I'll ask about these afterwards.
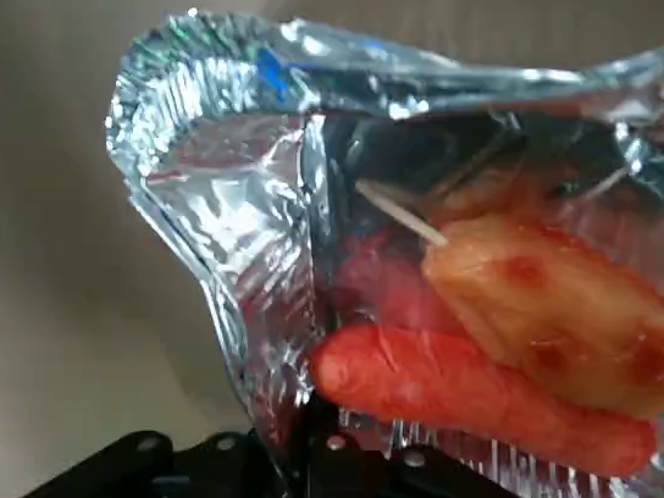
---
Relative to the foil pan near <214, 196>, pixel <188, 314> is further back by 1.9 in.
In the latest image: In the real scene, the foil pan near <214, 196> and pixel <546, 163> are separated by 3.4 in, point to point.
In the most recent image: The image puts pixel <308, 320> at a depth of 5.0 in.
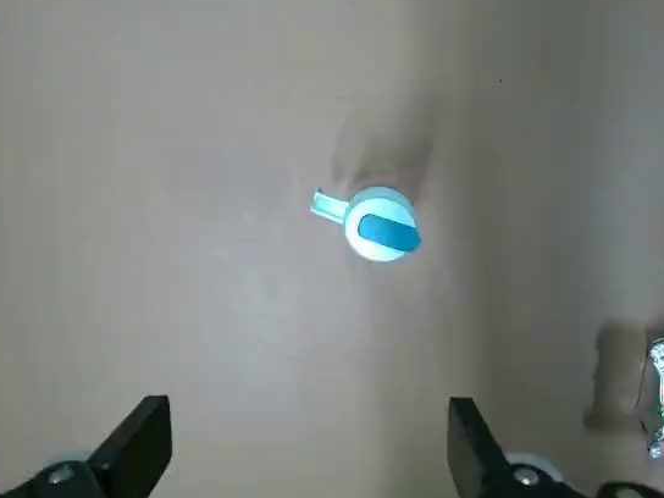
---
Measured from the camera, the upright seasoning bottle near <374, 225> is 15.6 in away.
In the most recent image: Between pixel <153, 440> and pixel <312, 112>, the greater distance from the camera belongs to pixel <312, 112>.
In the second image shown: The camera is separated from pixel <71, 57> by 22.9 in.
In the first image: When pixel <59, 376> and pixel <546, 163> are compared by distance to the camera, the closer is pixel <546, 163>.
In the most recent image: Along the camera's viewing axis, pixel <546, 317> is 23.7 in out.
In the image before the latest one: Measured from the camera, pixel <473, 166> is 4.9 in away.
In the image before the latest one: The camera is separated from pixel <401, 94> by 4.7 in.
